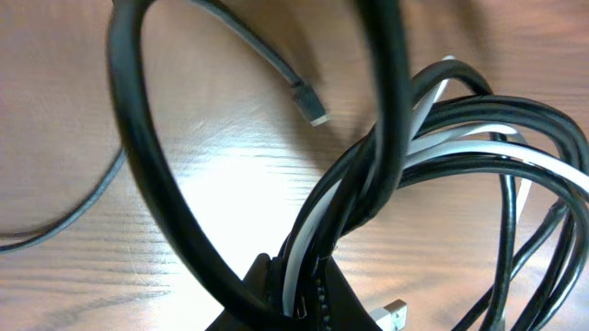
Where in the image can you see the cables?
(442, 138)

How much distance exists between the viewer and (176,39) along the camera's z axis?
0.499ft

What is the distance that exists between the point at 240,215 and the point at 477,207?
6.84 inches

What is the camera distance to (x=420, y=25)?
0.169 meters

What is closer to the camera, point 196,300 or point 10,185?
point 10,185

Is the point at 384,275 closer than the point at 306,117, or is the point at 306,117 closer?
the point at 306,117

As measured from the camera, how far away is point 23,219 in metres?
0.172

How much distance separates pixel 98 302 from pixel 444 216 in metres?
0.250

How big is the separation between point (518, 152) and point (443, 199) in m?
0.116

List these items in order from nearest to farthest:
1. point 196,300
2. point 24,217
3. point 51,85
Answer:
1. point 51,85
2. point 24,217
3. point 196,300

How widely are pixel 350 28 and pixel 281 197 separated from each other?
0.108 metres

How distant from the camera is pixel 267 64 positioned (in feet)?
0.536

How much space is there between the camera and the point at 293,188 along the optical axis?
19.2 cm

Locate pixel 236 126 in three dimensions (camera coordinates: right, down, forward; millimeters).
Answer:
(-35, -23, 173)

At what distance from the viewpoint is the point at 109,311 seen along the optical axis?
7.99 inches

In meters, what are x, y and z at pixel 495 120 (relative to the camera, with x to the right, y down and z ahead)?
(0.075, -0.017, 0.112)

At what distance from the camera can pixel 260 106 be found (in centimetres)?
17.1

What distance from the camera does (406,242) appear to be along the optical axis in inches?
8.78
